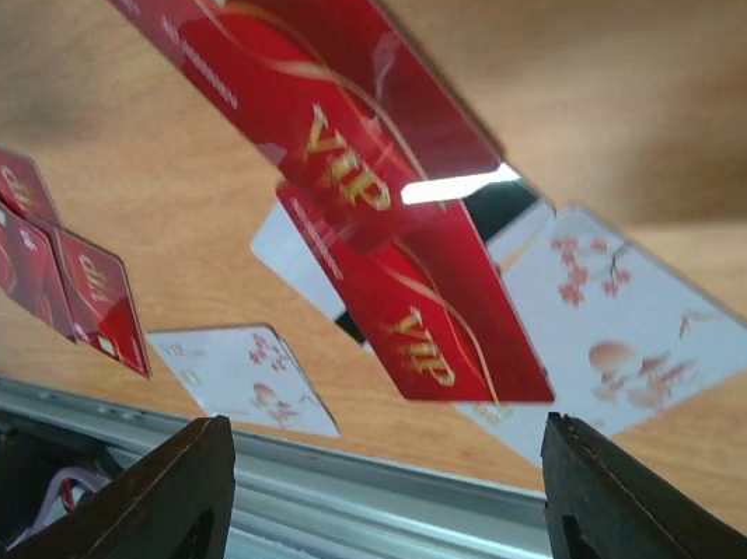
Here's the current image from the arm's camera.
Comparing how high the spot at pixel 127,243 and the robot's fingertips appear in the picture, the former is higher.
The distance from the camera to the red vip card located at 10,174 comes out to 221 millimeters.
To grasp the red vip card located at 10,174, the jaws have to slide left.
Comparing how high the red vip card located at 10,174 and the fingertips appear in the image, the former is higher.
